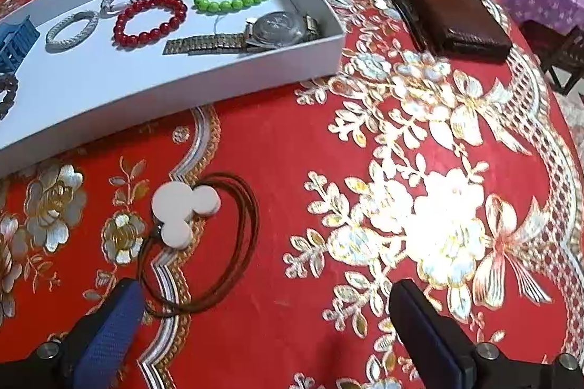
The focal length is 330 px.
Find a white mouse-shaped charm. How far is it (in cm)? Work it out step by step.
Location: (177, 201)
Opposite edges: (161, 231), (199, 185)
Size in the image = √((199 - 161)² + (231 - 185)²) = 60 px
True size ≈ 3.1 cm
Depth = focal length × true size / size in the image = 330 × 3.1 / 60 = 17.1 cm
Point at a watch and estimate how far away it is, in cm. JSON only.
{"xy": [276, 30], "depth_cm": 19.7}
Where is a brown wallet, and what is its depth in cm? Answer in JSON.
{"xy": [443, 11], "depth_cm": 20.5}
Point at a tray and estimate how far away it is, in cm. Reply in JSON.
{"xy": [95, 89], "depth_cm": 20.9}
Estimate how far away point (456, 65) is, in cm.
20.4
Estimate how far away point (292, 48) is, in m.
0.17
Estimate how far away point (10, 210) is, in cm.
17.7
